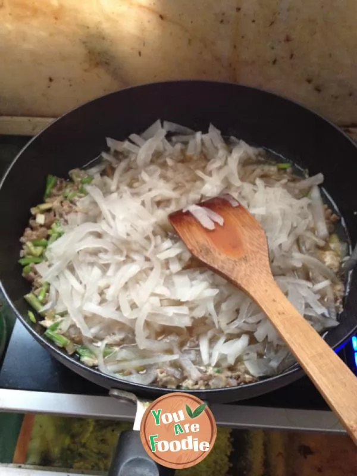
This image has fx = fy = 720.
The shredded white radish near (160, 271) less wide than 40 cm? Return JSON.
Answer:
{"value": true}
